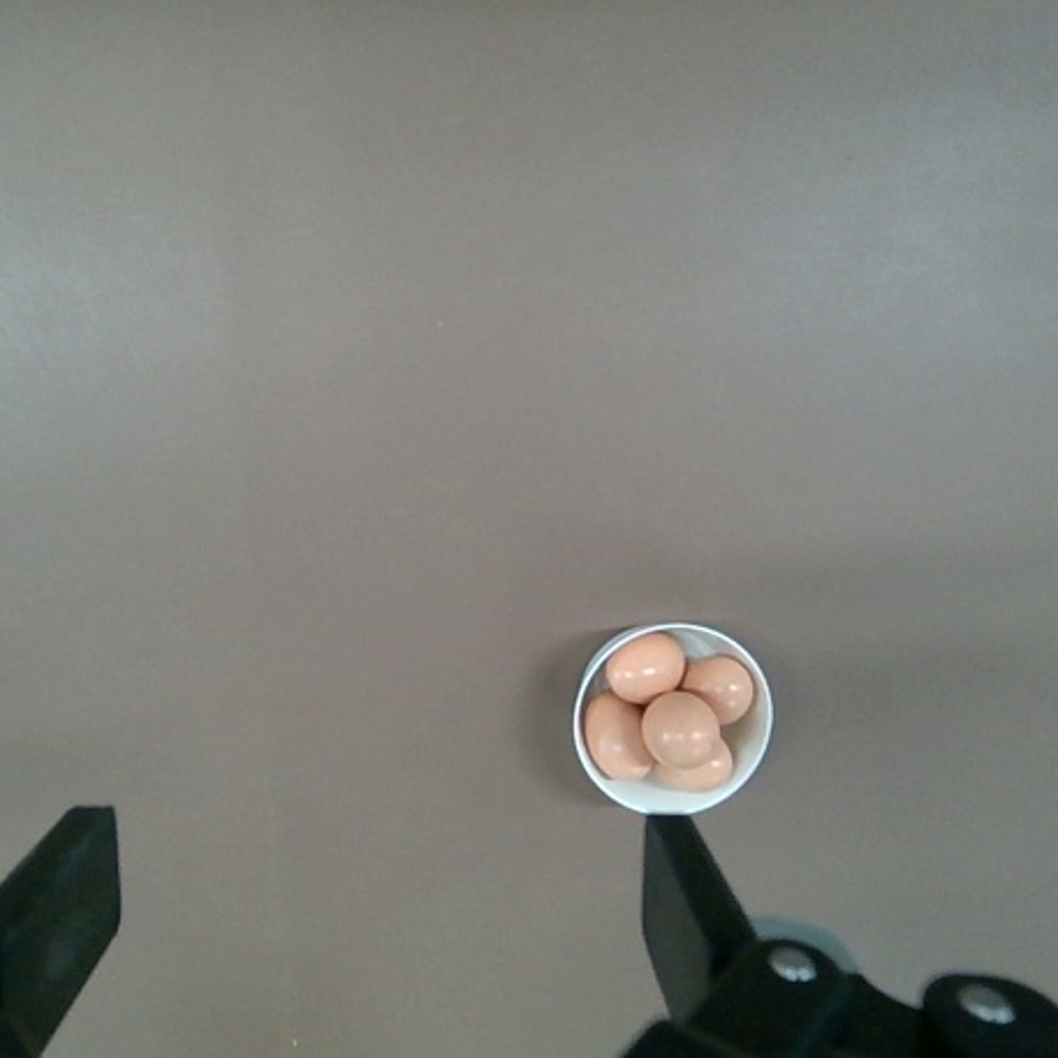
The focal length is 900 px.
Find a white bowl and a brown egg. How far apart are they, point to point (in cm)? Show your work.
White bowl: pixel (748, 735), depth ≈ 54.6 cm
Brown egg: pixel (644, 670), depth ≈ 52.7 cm
Difference across the image ≈ 8.1 cm
Depth difference = 54.6 - 52.7 = 1.9 cm
Distance = √(difference across the image² + depth difference²) = √(8.1² + 1.9²) = 8.3 cm
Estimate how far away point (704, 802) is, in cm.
53.9
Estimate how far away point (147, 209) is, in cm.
52.9
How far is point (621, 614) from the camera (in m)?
0.57
